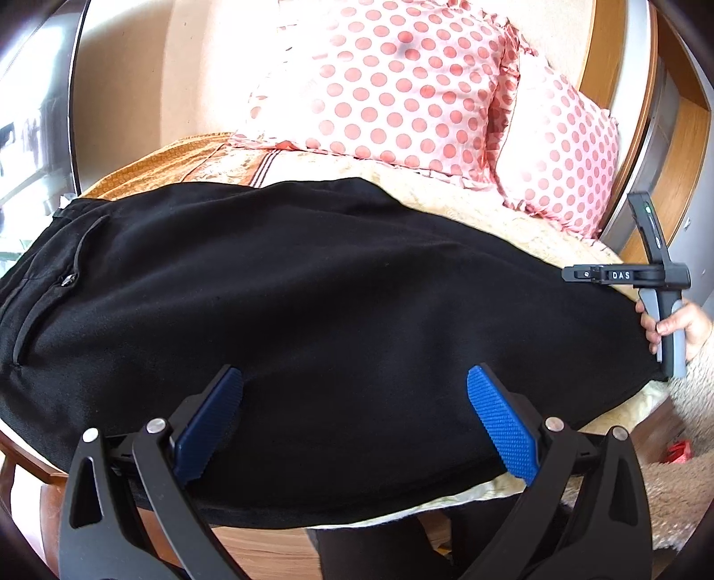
- farther of the surface at <394, 486> and the surface at <510, 434>: The surface at <394, 486>.
- the surface at <487, 398> camera depth: 3.5 inches.
- more remote of the surface at <319, 285> and the surface at <313, 194>: The surface at <313, 194>.
- distance from camera to the surface at <313, 395>: 4.6 inches.
- depth to the surface at <369, 65>: 14.0 inches.
- the surface at <369, 65> to the surface at <313, 395> straight line: 19.7 inches.
